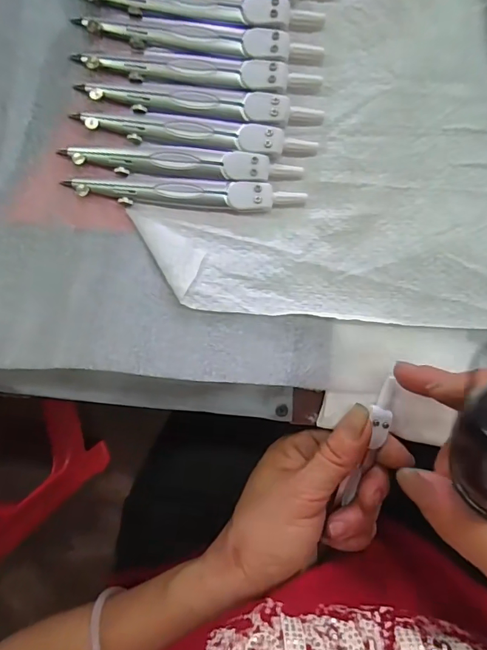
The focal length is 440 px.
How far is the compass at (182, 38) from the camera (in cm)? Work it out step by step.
Edges: (85, 29), (324, 49)
True size ≈ 12.5 cm
Apparent size = √((324 - 85)² + (49 - 29)²) = 240 px
Distance = focal length × true size / apparent size = 440 × 12.5 / 240 = 22.9 cm
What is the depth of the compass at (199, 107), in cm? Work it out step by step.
Edges: (76, 90), (323, 111)
True size ≈ 13.0 cm
Apparent size = √((323 - 76)² + (111 - 90)²) = 248 px
Distance = focal length × true size / apparent size = 440 × 13.0 / 248 = 23.1 cm
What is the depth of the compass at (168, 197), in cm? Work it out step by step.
Edges: (75, 191), (307, 198)
True size ≈ 12.5 cm
Apparent size = √((307 - 75)² + (198 - 191)²) = 232 px
Distance = focal length × true size / apparent size = 440 × 12.5 / 232 = 23.7 cm
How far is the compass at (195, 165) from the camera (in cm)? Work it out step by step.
Edges: (57, 153), (302, 168)
True size ≈ 13.1 cm
Apparent size = √((302 - 57)² + (168 - 153)²) = 245 px
Distance = focal length × true size / apparent size = 440 × 13.1 / 245 = 23.5 cm
